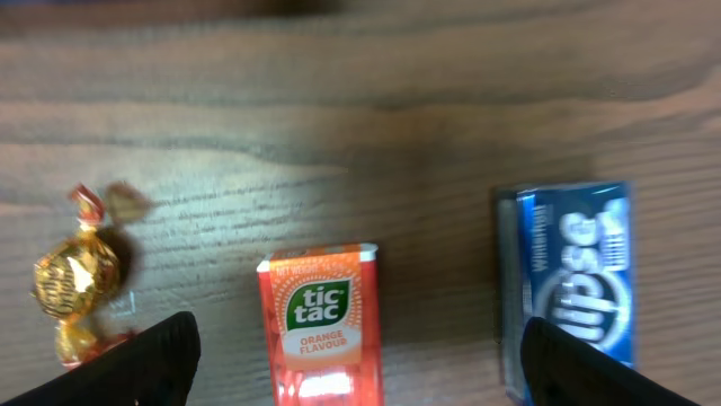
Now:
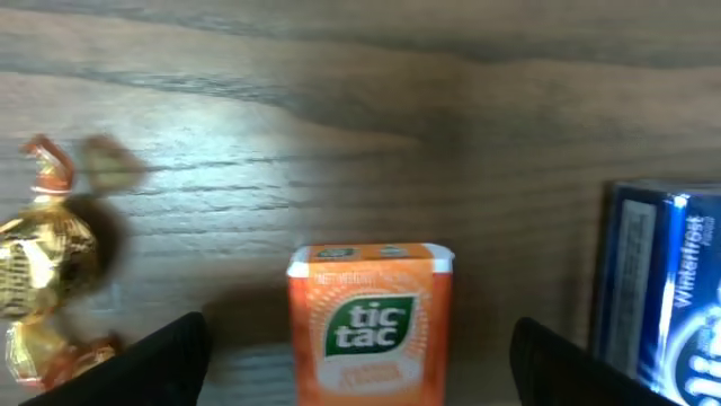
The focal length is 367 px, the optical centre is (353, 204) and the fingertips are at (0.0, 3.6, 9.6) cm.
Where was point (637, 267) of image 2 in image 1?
[511, 247]
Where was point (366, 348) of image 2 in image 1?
[317, 322]
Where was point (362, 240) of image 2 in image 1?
[313, 245]
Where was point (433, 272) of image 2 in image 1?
[361, 261]
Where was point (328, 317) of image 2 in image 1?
[287, 300]
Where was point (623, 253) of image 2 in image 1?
[504, 238]
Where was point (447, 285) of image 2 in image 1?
[373, 270]
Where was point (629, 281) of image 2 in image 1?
[509, 258]
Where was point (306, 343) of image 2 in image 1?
[274, 320]
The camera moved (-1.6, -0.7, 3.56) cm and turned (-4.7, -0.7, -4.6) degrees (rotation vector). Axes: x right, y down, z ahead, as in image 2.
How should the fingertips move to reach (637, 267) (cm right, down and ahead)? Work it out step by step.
In image 1: (511, 247)
Lens distortion: small
Corrected for the turn = (511, 247) rotated by (4.7, 0.7, 4.6) degrees = (512, 230)
Disparity in x = 512 − 637 = -125 px
Pixels from centre = 512 − 353 = 159 px
Depth = (focal length × move right − pixels from centre × move ahead) ÷ disparity = (367 × (-1.6) − 159 × 3.56) ÷ (-125) = (-587.2 − 566.04) ÷ (-125) = -1153.24 ÷ (-125) = 9.2 cm
Right of the camera = (x − centre x) × depth ÷ focal length = (637 − 353) × 9.2 ÷ 367 = 7.1 cm
Down from the camera = (y − centre y) × depth ÷ focal length = (267 − 204) × 9.2 ÷ 367 = 1.6 cm
From the fingertips = (right, down, depth) − fingertips = (7.1, 1.6, 9.2) − (0.0, 3.6, 9.6) = (7.1, -2.0, -0.4) cm
If I closed now, would that point be between the fingertips? no
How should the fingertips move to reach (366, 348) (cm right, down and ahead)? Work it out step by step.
In image 1: (317, 322)
Lens distortion: small
Corrected for the turn = (317, 322) rotated by (4.7, 0.7, 4.6) degrees = (314, 286)
Disparity in y = 286 − 348 = -62 px
Pixels from centre = 286 − 204 = 82 px
Depth = (focal length × move down − pixels from centre × move ahead) ÷ disparity = (367 × (-0.7) − 82 × 3.56) ÷ (-62) = (-256.9 − 291.92) ÷ (-62) = -548.82 ÷ (-62) = 8.9 cm
Right of the camera = (x − centre x) × depth ÷ focal length = (366 − 353) × 8.9 ÷ 367 = 0.3 cm
Down from the camera = (y − centre y) × depth ÷ focal length = (348 − 204) × 8.9 ÷ 367 = 3.5 cm
From the fingertips = (right, down, depth) − fingertips = (0.3, 3.5, 8.9) − (0.0, 3.6, 9.6) = (0.3, -0.1, -0.7) cm
If I closed now, would that point be between the fingertips? yes
